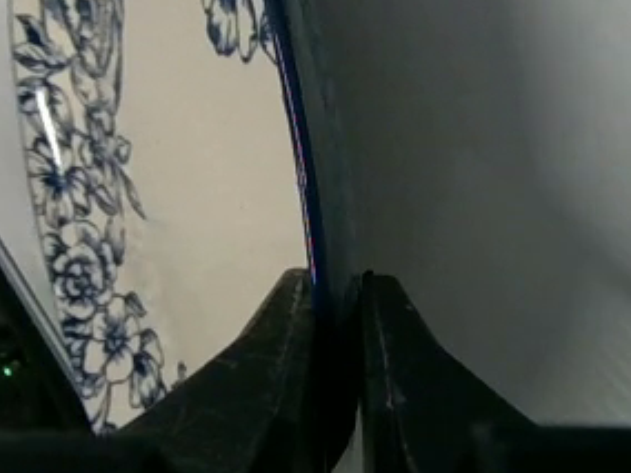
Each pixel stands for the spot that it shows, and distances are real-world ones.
Length of the straight line joining point (147, 180) and point (256, 411)? Answer in a sentence. -> The direct distance between point (147, 180) and point (256, 411) works out to 17.1 cm.
Out of point (256, 411) and point (518, 118), which one is the farther away? Answer in a sentence. -> Of point (256, 411) and point (518, 118), the one with the larger depth is point (518, 118).
Find the depth of point (503, 258). Tell me briefly. -> The range from the camera to point (503, 258) is 17.4 cm.
How far back from the lens is point (178, 369)? Tell me briefly. -> The distance between the lens and point (178, 369) is 25.9 cm.
Check which of point (561, 380) and point (147, 180) is farther from the camera. Answer in a sentence. -> Of point (561, 380) and point (147, 180), the one with the larger depth is point (147, 180).
Measure how far point (538, 3) and point (518, 118) are from each other. Answer in a sentence. -> The direct distance between point (538, 3) and point (518, 118) works out to 2.2 cm.
I'd like the distance from the camera to point (538, 3). Tell me briefly. -> The range from the camera to point (538, 3) is 14.9 cm.
